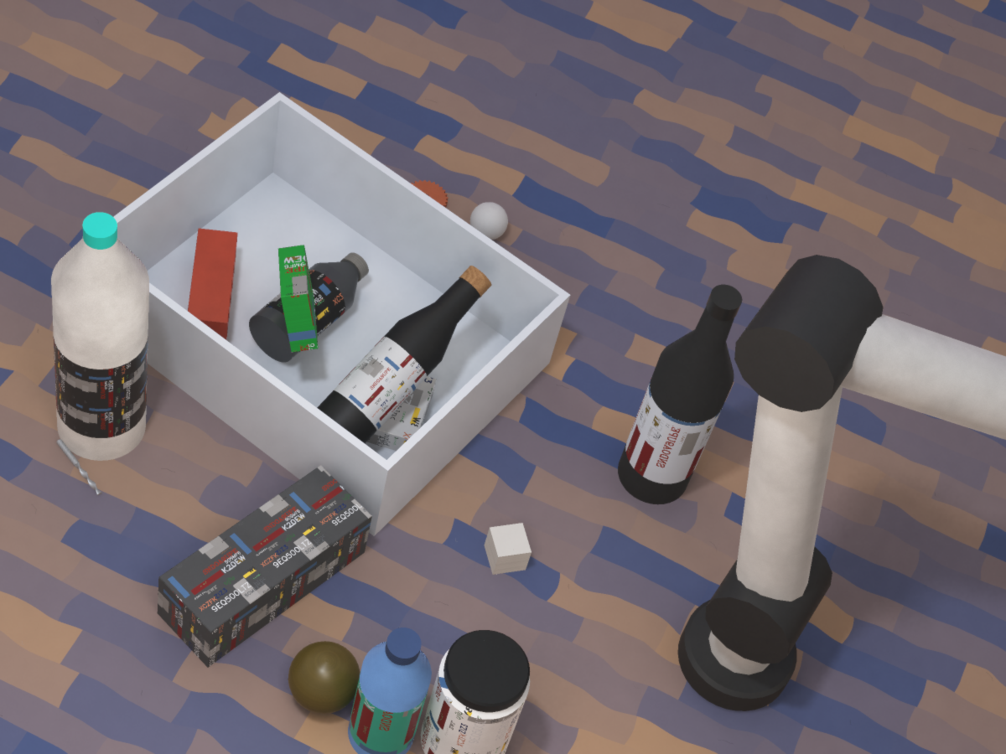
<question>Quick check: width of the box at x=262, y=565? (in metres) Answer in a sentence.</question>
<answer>That'd be about 0.10 metres.</answer>
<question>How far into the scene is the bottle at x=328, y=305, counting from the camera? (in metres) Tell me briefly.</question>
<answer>Approximately 1.99 metres.</answer>
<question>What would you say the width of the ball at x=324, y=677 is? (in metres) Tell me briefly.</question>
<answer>0.06 metres, roughly.</answer>
